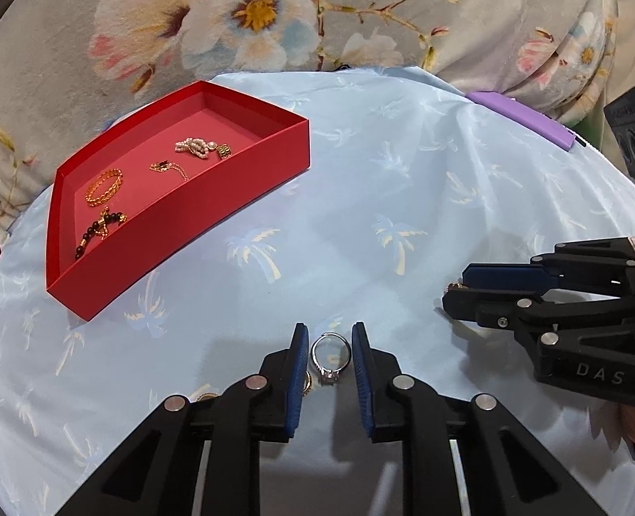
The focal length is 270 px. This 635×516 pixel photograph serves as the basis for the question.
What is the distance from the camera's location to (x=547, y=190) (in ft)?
0.728

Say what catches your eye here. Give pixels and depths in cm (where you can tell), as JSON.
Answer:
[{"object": "gold bracelet", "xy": [103, 186]}, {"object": "gold hoop earring", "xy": [307, 382]}, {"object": "silver ring", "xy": [330, 357]}, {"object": "red tray", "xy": [185, 234], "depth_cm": 18.9}]

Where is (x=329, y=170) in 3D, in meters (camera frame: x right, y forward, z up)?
(0.011, 0.245, 0.082)

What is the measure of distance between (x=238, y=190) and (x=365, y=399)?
0.579 feet

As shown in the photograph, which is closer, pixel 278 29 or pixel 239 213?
pixel 239 213

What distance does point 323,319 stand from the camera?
0.149m

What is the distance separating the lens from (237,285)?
0.169 meters

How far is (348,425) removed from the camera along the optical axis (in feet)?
0.358

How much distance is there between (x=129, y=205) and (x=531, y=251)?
37.5cm

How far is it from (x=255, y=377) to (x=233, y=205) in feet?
0.518

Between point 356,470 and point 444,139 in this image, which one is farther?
point 444,139

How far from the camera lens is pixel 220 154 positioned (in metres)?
0.258

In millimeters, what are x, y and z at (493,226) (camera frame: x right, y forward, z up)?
(141, 186, 26)

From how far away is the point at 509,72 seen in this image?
1.369ft

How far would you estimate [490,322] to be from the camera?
0.353 ft

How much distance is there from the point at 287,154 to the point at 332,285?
0.119 metres

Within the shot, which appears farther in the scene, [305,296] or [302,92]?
[302,92]

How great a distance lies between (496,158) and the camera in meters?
0.267
